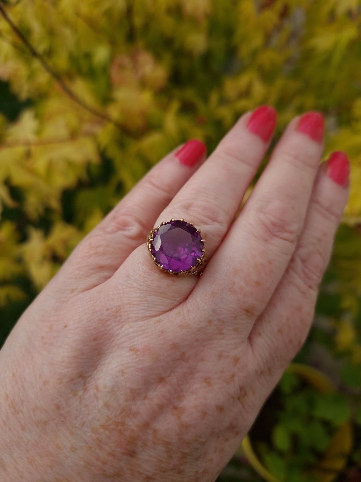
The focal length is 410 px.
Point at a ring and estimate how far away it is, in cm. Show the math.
Position in the image: (177, 248)
Edge pixels: (152, 229), (203, 268)
Span in pixels = √((203 − 152)² + (268 − 229)²) = 64 px
Physical span ≈ 1.9 cm
Distance = focal length × physical span ÷ span in pixels = 410 × 1.9 ÷ 64 = 12.2 cm
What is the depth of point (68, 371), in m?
0.121
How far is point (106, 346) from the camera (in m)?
0.122
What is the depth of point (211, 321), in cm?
11.9
